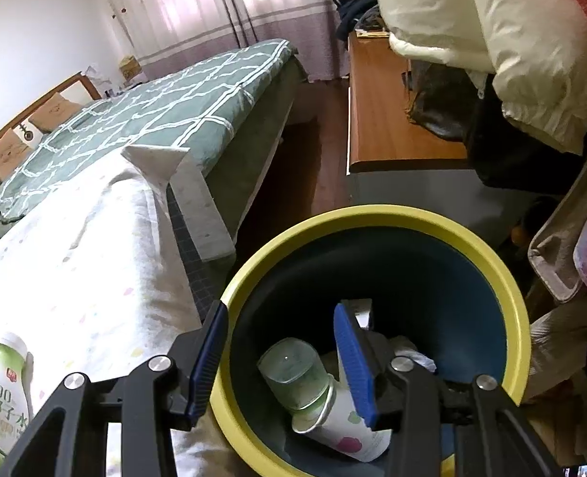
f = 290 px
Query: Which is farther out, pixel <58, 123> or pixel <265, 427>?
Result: pixel <58, 123>
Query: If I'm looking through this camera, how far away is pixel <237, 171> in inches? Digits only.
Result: 39
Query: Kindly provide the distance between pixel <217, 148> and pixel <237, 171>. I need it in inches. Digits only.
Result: 7
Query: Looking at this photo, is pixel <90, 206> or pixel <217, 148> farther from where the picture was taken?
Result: pixel <217, 148>
